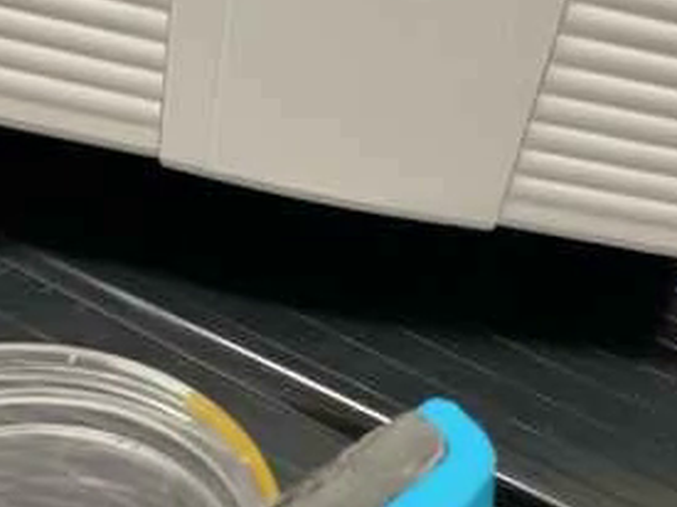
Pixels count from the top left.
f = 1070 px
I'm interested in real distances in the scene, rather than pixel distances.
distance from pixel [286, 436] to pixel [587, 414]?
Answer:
Around 83 millimetres.
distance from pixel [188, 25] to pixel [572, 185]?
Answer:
Around 99 millimetres.
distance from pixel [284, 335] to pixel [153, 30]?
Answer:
Around 85 millimetres.
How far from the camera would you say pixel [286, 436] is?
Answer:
I'd estimate 256 millimetres.
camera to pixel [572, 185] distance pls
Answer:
About 264 millimetres from the camera.
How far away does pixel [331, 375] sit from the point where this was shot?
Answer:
Close to 278 millimetres.
